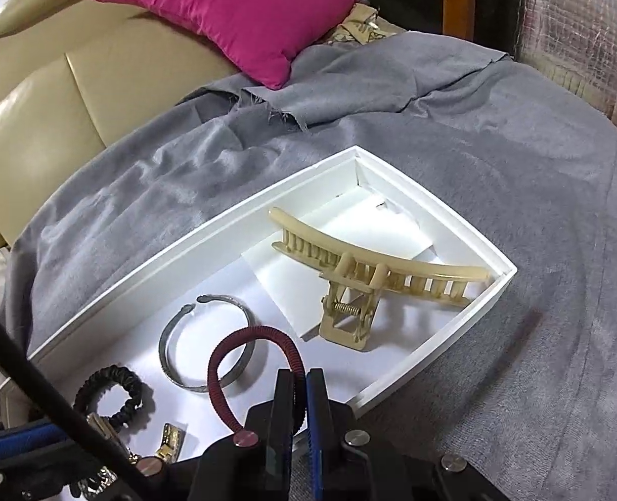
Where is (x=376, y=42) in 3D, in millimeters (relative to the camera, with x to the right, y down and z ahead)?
(113, -348, 420)

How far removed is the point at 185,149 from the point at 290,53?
20.7 centimetres

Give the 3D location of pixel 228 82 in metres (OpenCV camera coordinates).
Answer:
(-0.108, -0.244, 0.388)

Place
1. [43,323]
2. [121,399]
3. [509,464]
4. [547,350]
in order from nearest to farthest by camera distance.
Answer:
[509,464], [547,350], [121,399], [43,323]

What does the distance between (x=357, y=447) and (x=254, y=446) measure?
0.027 metres

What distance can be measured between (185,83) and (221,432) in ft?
1.490

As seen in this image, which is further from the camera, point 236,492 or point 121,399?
point 121,399

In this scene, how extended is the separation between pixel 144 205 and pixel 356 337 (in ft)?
0.815

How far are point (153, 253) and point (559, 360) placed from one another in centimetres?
30.6

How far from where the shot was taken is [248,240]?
205 mm

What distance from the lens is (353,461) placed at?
0.067 metres

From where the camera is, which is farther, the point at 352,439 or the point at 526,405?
the point at 526,405

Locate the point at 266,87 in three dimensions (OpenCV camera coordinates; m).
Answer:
(-0.055, -0.227, 0.384)

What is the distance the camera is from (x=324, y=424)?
0.080m

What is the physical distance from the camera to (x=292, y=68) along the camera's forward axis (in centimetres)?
39.7

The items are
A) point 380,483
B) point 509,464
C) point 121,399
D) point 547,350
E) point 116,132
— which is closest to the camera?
point 380,483

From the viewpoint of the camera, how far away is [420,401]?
0.450ft

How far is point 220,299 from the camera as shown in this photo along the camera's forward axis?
0.189m

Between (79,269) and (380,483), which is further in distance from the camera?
(79,269)

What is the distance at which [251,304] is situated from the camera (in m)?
0.185

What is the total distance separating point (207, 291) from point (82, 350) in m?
0.105

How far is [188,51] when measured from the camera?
0.387 metres

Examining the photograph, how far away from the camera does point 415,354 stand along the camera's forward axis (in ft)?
0.383
